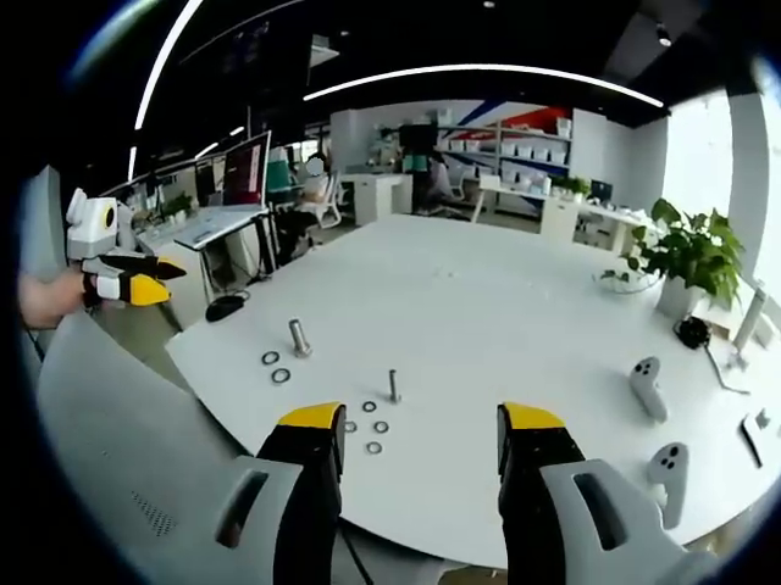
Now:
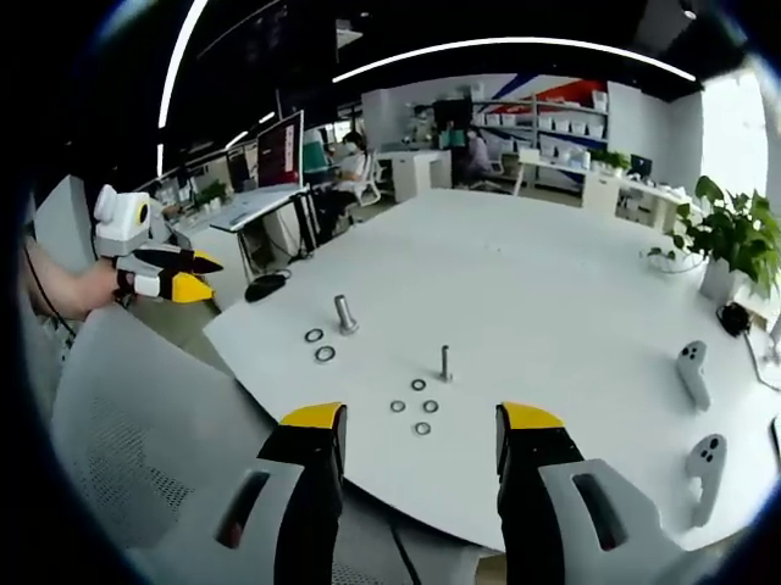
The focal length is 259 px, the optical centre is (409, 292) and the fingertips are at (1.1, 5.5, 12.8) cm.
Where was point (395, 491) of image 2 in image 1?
[353, 506]
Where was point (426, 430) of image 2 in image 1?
[378, 450]
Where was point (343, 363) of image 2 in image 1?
[298, 385]
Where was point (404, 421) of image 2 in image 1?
[356, 440]
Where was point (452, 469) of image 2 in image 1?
[405, 486]
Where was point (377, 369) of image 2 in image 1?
[330, 392]
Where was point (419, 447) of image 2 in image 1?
[372, 465]
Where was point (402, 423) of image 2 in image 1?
[354, 443]
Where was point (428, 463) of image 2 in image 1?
[382, 480]
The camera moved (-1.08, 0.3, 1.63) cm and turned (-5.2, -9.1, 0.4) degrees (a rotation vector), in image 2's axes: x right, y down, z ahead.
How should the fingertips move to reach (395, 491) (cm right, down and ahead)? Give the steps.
In image 1: (353, 506)
Lens distortion: too large to triangulate
Depth by eye ≈ 20.6 cm
Right of the camera ≈ -1.4 cm
Down from the camera ≈ 20.4 cm
From the fingertips = (right, down, depth) - fingertips = (-1.4, 20.4, 20.6) - (1.1, 5.5, 12.8) = (-2.5, 14.9, 7.8) cm
If I closed now, would that point be between the fingertips? no
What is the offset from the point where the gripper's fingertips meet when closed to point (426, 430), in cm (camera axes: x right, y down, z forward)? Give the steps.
In image 1: (378, 450)
Lens distortion: too large to triangulate
Depth by eye ≈ 26.5 cm
Right of the camera ≈ 1.9 cm
Down from the camera ≈ 15.8 cm
From the fingertips = (right, down, depth) - fingertips = (1.9, 15.8, 26.5) - (1.1, 5.5, 12.8) = (0.8, 10.3, 13.7) cm
If I closed now, would that point be between the fingertips? no
